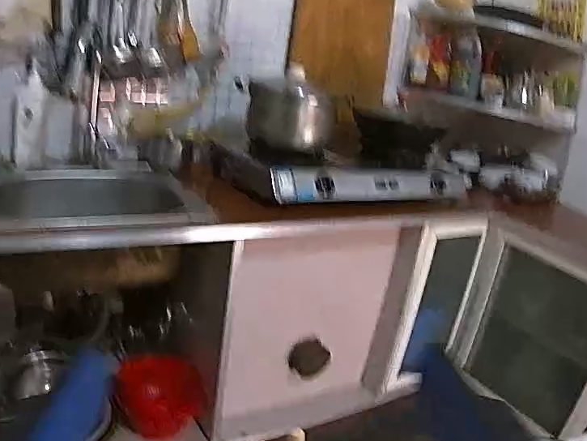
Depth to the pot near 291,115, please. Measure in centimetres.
122.3 centimetres, roughly.
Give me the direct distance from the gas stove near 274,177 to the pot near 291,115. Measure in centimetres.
It comes to 19.8 centimetres.
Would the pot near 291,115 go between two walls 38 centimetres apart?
Yes
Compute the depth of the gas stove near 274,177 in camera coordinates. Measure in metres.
It's 1.126 metres away.
